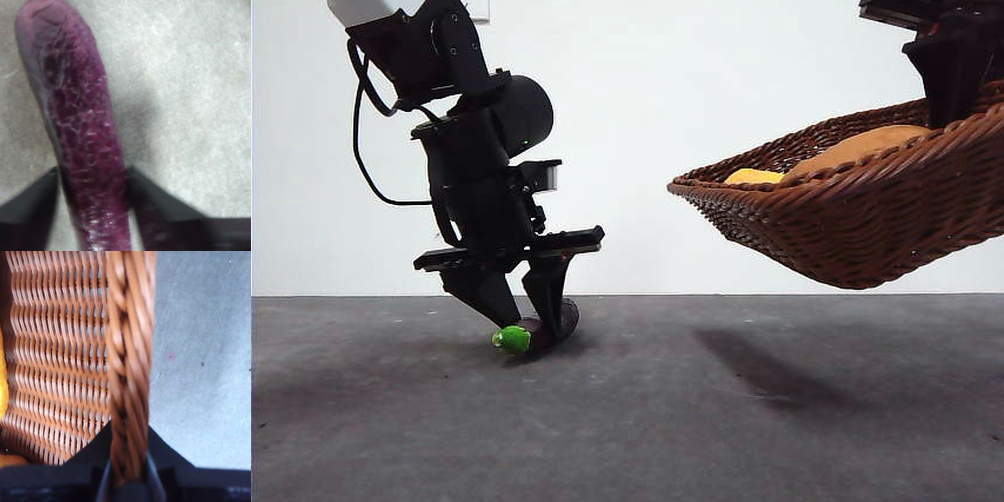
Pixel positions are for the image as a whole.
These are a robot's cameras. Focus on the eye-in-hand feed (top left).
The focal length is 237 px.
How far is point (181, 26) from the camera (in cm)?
17.0
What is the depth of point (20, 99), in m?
0.153
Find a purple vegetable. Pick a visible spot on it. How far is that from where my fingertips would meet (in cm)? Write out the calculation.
Where the fingertips would meet: at (93, 173), depth ≈ 13.3 cm
Purple vegetable: at (79, 141), depth ≈ 11.1 cm
Forward = object depth − fingertip depth = 11.1 − 13.3 = -2.2 cm
Right of the fingertips ≈ -0.6 cm
Down from the fingertips ≈ -1.9 cm
Distance = √(forward² + right² + down²) = √((-2.2)² + (-0.6)² + (-1.9)²) = 3.0 cm
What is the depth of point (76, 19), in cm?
11.0
